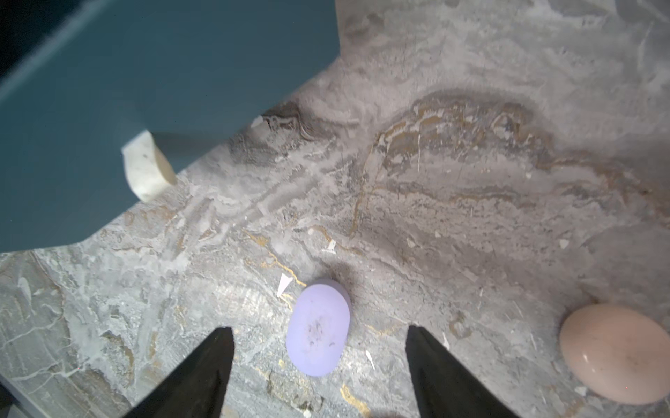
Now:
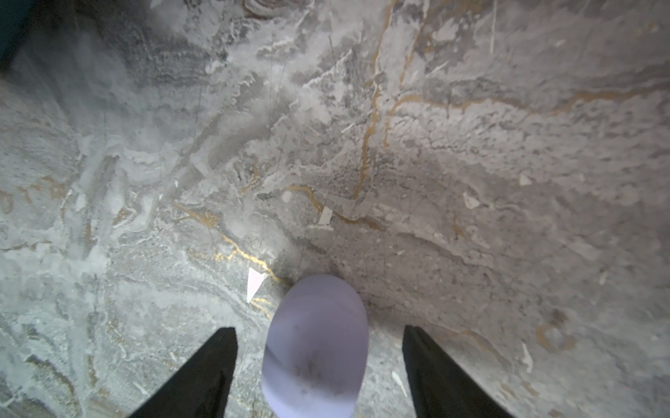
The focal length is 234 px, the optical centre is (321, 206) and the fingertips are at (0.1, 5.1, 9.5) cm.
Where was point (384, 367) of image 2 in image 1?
[361, 347]
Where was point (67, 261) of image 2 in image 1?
[159, 261]
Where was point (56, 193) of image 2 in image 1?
[166, 216]
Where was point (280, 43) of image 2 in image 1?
[316, 153]
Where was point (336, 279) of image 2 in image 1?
[335, 283]
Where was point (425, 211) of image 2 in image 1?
[387, 246]
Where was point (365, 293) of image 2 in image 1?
[352, 294]
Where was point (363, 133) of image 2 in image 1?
[355, 201]
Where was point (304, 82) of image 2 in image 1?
[326, 172]
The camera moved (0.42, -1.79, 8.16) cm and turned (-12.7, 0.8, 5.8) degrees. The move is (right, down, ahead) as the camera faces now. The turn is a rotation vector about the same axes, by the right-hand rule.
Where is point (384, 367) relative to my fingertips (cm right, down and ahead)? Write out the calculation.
Same point in image 1: (361, 347)
Lens distortion: small
With the camera's turn undone = (361, 347) rotated by (12.7, -0.8, -5.8) degrees = (364, 280)
Shift in y = 280 - 367 = -87 px
Pixels from centre = 280 - 206 = 74 px
Depth = (focal length * move down - pixels from centre * move ahead) / shift = (234 * (-1.79) - 74 * 8.16) / (-87) = (-418.86 - 603.84) / (-87) = -1022.7 / (-87) = 11.8 cm
Right of the camera: about 3.2 cm
Down from the camera: about 7.6 cm
From the fingertips = (right, down, depth) - fingertips = (3.2, 7.6, 11.8) - (0.1, 5.1, 9.5) = (3.1, 2.5, 2.3) cm
Between the fingers? no
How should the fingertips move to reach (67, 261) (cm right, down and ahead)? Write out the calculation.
Same point in image 1: (159, 261)
Lens distortion: small
With the camera's turn undone = (159, 261) rotated by (12.7, -0.8, -5.8) degrees = (163, 224)
Shift in x = 163 - 67 = 96 px
Pixels from centre = 163 - 321 = -158 px
Depth = (focal length * move right - pixels from centre * move ahead) / shift = (234 * 0.42 - (-158) * 8.16) / 96 = (98.28 - (-1289.28)) / 96 = 1387.56 / 96 = 14.5 cm
Right of the camera: about -15.8 cm
Down from the camera: about 3.2 cm
From the fingertips = (right, down, depth) - fingertips = (-15.8, 3.2, 14.5) - (0.1, 5.1, 9.5) = (-15.9, -1.9, 5.0) cm
Between the fingers? no
